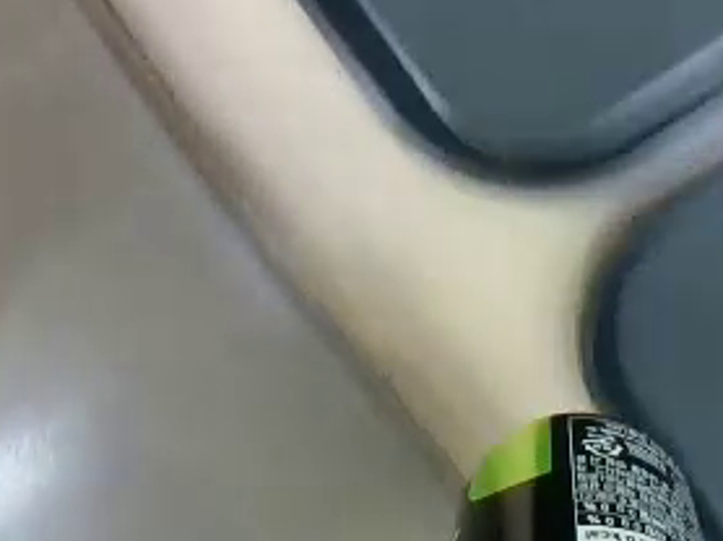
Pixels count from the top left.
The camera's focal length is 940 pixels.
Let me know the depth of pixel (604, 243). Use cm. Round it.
Approximately 30 centimeters
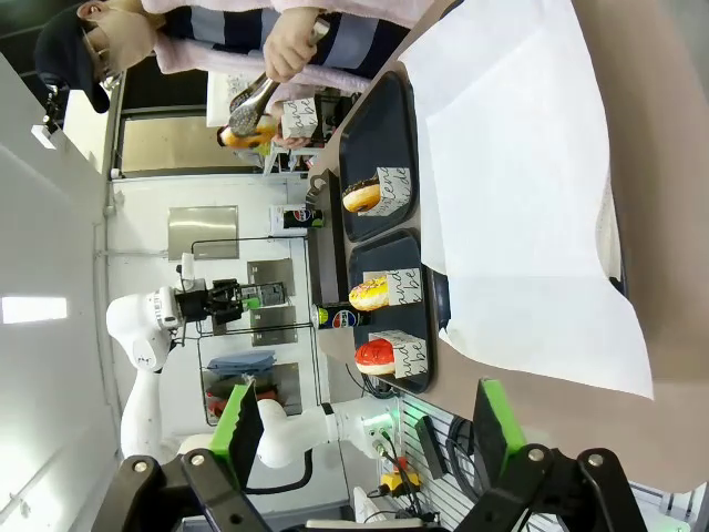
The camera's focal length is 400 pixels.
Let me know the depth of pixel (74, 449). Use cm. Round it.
Approximately 244 centimeters
